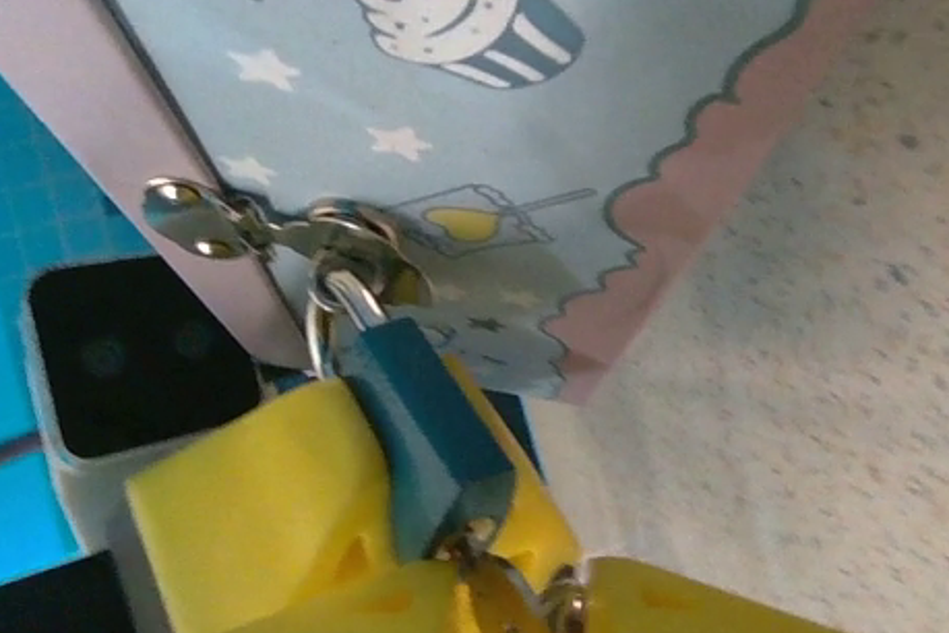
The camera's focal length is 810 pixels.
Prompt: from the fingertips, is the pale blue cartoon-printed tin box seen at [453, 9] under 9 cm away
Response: yep

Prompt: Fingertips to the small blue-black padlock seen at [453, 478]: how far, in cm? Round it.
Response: roughly 2 cm

